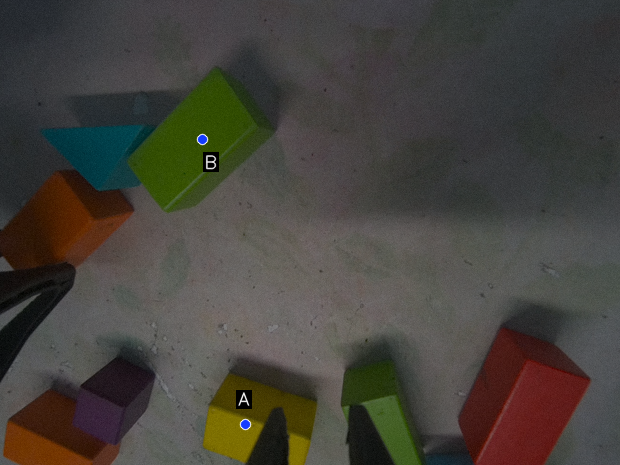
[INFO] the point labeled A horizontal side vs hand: Left.
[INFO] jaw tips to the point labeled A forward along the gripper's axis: 4.9 centimetres.
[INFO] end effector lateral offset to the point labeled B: Left by 4.8 centimetres.
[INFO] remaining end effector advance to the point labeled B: 8.1 centimetres.
